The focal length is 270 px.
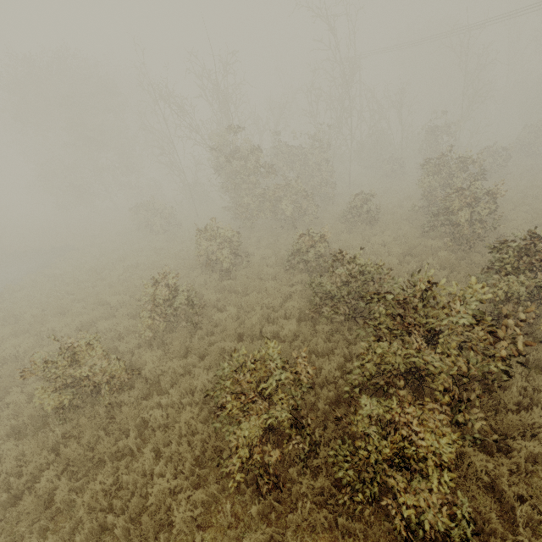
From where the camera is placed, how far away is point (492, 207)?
11000 mm

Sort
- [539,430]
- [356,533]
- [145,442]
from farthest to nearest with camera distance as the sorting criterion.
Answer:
[145,442]
[539,430]
[356,533]

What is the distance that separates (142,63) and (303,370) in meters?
22.9

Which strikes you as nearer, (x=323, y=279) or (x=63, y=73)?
(x=323, y=279)

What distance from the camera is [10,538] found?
4.88m

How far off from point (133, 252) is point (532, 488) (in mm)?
18812

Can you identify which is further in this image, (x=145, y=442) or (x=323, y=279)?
(x=323, y=279)

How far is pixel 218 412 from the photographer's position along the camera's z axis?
4809mm

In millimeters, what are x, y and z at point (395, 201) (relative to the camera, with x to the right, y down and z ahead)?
(8720, -4851, 19047)

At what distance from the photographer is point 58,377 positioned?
6336mm

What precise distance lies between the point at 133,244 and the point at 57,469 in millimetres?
15975

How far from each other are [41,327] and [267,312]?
8.99 meters

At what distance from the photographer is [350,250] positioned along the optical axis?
1295 cm

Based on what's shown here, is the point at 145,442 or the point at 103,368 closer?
the point at 145,442

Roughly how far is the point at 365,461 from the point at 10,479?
704cm

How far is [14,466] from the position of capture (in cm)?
580

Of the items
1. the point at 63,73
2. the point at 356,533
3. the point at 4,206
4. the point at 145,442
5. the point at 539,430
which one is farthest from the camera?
the point at 4,206

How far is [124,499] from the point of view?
199 inches

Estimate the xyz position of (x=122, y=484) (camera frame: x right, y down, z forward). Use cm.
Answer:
(-295, 424, 537)

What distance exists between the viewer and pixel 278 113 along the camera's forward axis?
33.8m

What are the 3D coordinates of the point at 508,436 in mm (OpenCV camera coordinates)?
(4489, 3129, 5121)

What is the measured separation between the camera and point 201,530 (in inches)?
171
